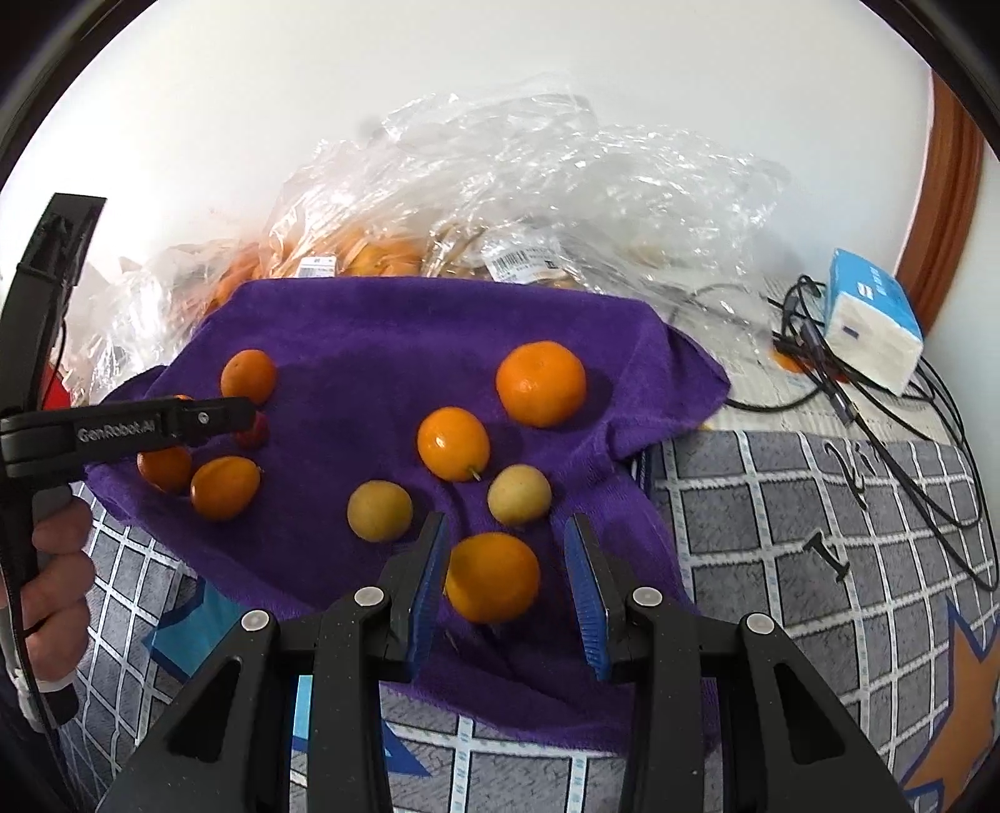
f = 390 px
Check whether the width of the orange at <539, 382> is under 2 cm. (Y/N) N
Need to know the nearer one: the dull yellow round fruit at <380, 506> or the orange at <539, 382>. the dull yellow round fruit
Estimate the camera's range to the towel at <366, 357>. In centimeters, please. around 23.4 cm
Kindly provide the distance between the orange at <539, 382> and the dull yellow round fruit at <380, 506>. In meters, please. around 0.086 m
